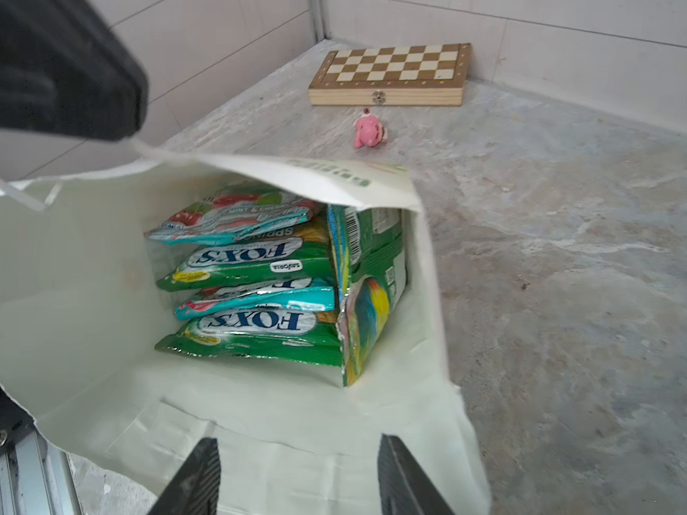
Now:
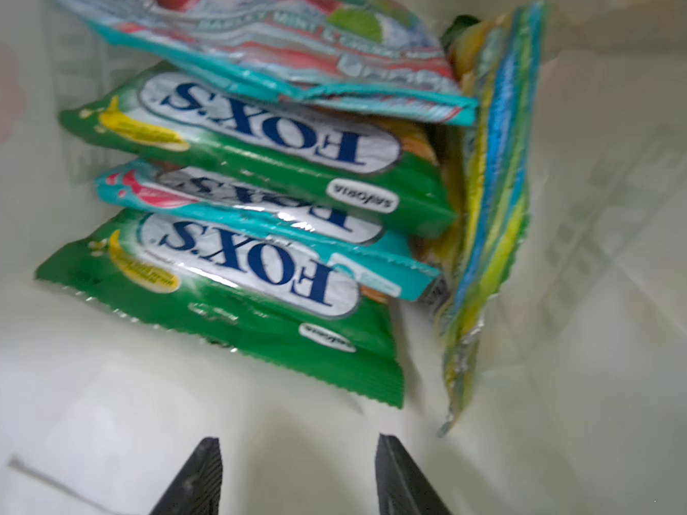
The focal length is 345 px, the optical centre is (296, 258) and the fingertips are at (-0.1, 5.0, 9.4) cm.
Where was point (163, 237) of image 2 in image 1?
[209, 323]
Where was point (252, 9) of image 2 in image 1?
[221, 212]
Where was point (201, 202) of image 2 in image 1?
[222, 300]
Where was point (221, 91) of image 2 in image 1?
[220, 249]
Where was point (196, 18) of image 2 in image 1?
[200, 224]
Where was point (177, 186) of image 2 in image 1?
[211, 298]
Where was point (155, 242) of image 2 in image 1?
[206, 326]
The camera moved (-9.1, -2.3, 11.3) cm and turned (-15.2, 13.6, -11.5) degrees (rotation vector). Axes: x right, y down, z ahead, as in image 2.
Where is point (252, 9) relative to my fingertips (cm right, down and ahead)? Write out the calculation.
In image 1: (221, 212)
Lens distortion: small
Without the rotation = (221, 212) rotated by (15.2, -13.6, 11.5) degrees = (141, 78)
Parallax in x = 141 - 252 = -111 px
Pixels from centre = 141 - 296 = -155 px
Depth = (focal length * move right - pixels from centre * move ahead) / parallax = (345 * (-9.1) - (-155) * 11.3) / (-111) = (-3139.5 - (-1751.5)) / (-111) = -1388 / (-111) = 12.5 cm
Right of the camera: about -1.6 cm
Down from the camera: about -8.5 cm
From the fingertips = (right, down, depth) - fingertips = (-1.6, -8.5, 12.5) - (-0.1, 5.0, 9.4) = (-1.5, -13.5, 3.1) cm
If I closed now, would that point be between the fingertips? no
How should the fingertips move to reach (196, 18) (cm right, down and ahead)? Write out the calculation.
In image 1: (200, 224)
Lens distortion: small, but non-square pixels can throw off triangulation
Depth: about 11.6 cm
Right of the camera: about -3.4 cm
Down from the camera: about -7.6 cm
From the fingertips = (right, down, depth) - fingertips = (-3.4, -7.6, 11.6) - (-0.1, 5.0, 9.4) = (-3.3, -12.6, 2.2) cm
If I closed now, would that point be between the fingertips? no
